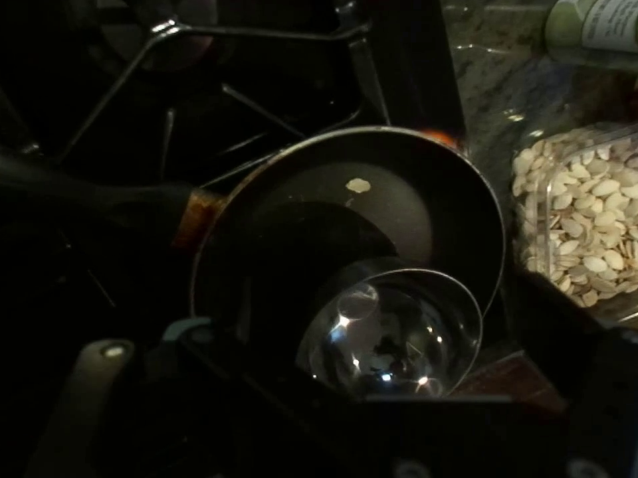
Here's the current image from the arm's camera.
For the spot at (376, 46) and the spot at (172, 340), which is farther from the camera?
The spot at (376, 46) sits farther back.
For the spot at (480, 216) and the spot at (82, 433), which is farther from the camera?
The spot at (480, 216) sits farther back.
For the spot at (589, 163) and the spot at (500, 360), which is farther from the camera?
The spot at (500, 360) sits farther back.
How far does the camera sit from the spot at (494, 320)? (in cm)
Looks like 46.6 centimeters.
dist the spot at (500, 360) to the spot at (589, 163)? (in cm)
Around 19.7 centimeters, point to point.
